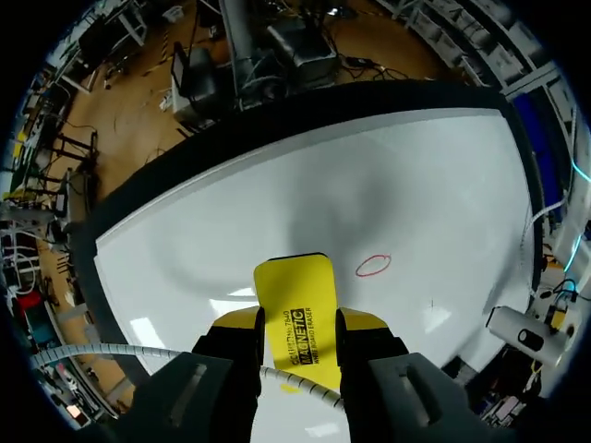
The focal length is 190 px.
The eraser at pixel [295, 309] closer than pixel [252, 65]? Yes
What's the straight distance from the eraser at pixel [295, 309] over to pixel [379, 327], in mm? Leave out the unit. 46
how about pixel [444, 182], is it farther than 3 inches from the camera Yes
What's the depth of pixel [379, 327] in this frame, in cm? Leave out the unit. 7.8
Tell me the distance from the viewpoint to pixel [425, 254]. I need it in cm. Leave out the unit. 19.5
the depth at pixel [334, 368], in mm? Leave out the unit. 97
